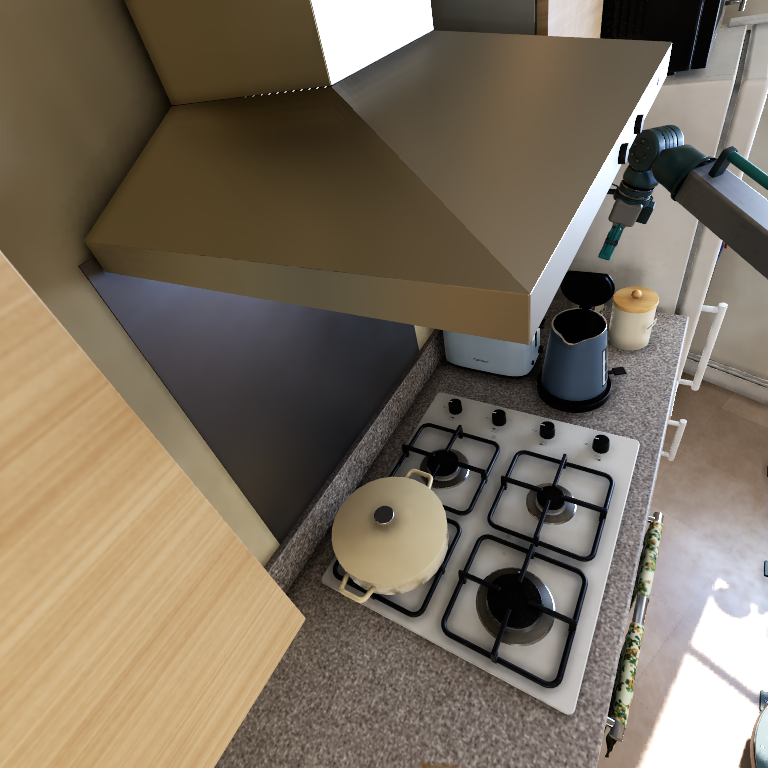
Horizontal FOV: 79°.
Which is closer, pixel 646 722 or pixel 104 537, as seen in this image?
pixel 104 537

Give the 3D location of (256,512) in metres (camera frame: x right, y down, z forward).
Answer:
(-0.238, 0.240, 0.866)

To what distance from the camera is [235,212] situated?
426 mm

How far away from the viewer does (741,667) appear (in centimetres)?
146.2

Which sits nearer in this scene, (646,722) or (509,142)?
(509,142)

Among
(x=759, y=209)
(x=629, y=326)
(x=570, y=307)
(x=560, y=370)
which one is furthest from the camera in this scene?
(x=570, y=307)

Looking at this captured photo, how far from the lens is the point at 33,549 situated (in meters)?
0.24

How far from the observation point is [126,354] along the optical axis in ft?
1.94

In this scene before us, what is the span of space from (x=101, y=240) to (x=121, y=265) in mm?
31

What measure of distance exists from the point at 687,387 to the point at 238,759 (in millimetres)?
2383

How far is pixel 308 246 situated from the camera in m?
0.37

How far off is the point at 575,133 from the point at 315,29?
252 millimetres

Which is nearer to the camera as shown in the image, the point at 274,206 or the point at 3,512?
the point at 3,512

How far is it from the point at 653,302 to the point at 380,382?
2.397 feet

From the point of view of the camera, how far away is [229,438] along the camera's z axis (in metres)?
0.77

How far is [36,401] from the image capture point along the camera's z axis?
0.23 meters

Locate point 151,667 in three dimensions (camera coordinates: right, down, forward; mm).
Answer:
(-161, 197, 323)

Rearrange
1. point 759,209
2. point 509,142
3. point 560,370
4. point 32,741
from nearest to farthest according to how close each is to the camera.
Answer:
point 32,741
point 509,142
point 759,209
point 560,370

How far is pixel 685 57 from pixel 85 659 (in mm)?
1438

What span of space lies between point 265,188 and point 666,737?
1.82m

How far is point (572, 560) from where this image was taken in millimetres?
897

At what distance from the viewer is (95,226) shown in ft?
1.71

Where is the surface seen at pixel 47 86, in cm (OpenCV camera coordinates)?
(-33.5, -29.6, 46.3)
